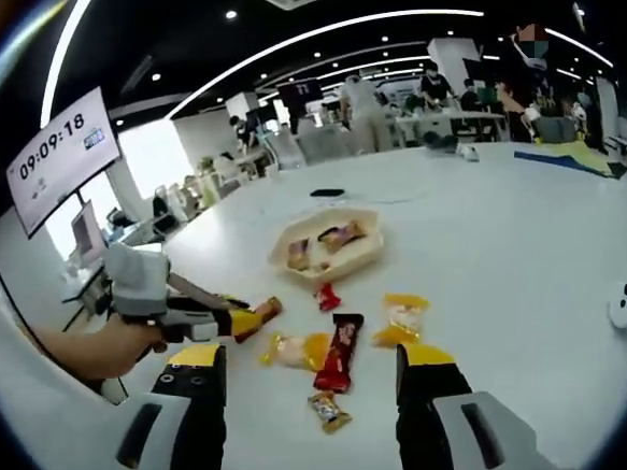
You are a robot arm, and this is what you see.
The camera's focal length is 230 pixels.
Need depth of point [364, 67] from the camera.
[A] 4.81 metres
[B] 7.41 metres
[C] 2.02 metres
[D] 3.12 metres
A
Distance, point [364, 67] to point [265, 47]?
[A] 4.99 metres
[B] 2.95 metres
B
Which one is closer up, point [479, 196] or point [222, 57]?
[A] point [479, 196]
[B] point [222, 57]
A
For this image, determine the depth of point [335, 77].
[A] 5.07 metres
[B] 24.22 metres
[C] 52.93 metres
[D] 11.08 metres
A
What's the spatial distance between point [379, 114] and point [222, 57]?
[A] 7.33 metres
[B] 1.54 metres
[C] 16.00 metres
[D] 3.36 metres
D
